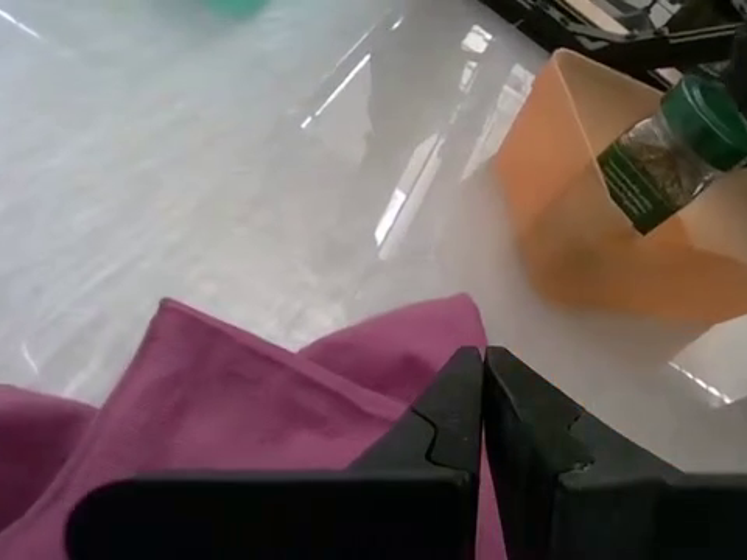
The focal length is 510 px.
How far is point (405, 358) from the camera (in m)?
0.174
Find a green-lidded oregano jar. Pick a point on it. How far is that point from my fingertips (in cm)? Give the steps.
Where the fingertips would meet: pixel (486, 372), depth: about 11.0 cm
Green-lidded oregano jar: pixel (687, 145), depth: about 20.1 cm
Forward = object depth - fingertip depth = 20.1 - 11.0 = 9.1 cm
Right of the fingertips: about 8.9 cm
Down from the fingertips: about -7.5 cm
Total distance = sqrt(forward^2 + right^2 + down^2) = sqrt(9.1^2 + 8.9^2 + (-7.5)^2) = 14.8 cm
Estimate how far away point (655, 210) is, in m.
0.217
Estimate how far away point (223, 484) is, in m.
0.034
